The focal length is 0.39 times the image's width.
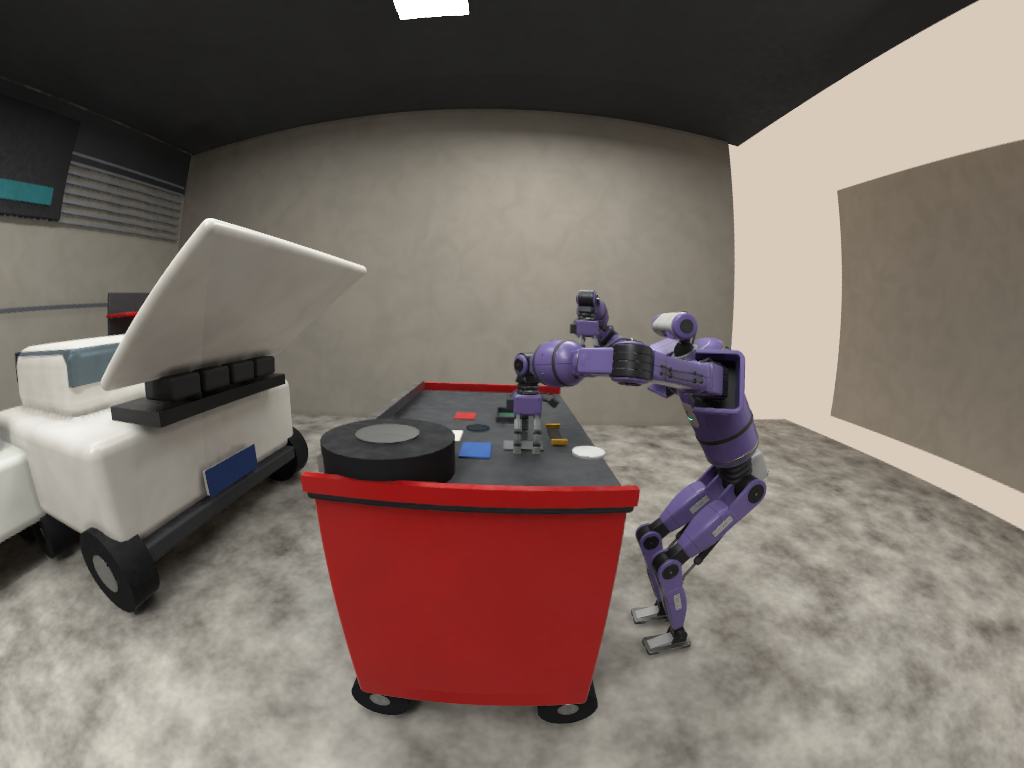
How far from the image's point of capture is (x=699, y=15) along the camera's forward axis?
202.6cm

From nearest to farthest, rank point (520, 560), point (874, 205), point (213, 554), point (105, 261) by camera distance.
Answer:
point (520, 560) < point (213, 554) < point (105, 261) < point (874, 205)

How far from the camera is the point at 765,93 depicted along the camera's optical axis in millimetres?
2899

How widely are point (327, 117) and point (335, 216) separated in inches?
58.92

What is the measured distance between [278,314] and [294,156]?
12.983 feet

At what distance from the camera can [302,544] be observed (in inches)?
77.83

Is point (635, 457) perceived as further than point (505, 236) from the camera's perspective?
No

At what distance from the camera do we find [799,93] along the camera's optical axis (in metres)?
2.657

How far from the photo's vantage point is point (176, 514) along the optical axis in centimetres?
144.5

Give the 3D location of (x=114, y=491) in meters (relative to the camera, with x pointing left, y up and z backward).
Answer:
(1.712, -0.463, -1.035)

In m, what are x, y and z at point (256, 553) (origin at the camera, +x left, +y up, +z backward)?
(1.465, -0.972, -1.791)

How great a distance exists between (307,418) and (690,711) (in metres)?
5.020

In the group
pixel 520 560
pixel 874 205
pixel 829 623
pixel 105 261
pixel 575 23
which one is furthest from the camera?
pixel 874 205

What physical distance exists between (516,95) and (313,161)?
2817 millimetres

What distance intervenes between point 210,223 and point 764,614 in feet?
9.180

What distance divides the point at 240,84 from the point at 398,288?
334.7cm

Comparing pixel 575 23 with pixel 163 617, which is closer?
pixel 163 617

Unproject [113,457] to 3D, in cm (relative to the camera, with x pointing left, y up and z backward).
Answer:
(170.8, -31.5, -105.3)

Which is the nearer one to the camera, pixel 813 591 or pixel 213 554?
pixel 813 591

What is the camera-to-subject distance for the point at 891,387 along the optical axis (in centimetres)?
411.9

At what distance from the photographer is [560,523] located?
2.692 ft

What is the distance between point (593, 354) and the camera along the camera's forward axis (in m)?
0.904

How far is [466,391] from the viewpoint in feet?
6.680
